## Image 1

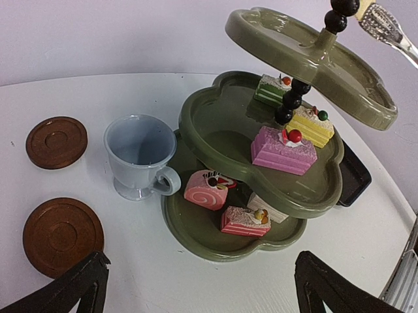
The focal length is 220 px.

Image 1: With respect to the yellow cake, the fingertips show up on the left side of the frame.
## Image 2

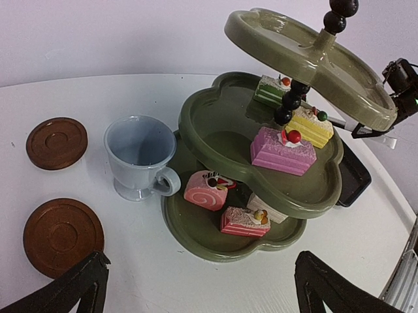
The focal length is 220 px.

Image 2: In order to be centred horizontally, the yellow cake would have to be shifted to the left.
